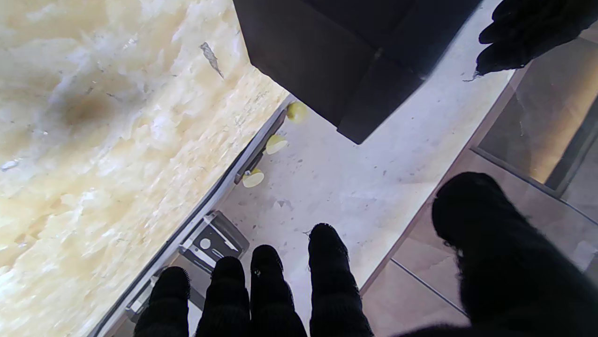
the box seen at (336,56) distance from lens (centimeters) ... 18.0
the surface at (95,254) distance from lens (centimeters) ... 28.6
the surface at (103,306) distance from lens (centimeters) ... 40.4
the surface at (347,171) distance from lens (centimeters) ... 47.1
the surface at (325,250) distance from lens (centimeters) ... 12.2
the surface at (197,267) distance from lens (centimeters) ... 48.6
